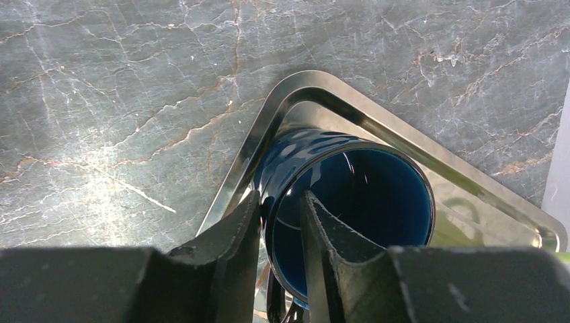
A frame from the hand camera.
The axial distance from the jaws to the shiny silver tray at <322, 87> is 9cm.
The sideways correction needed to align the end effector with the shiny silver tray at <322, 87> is 3cm right.
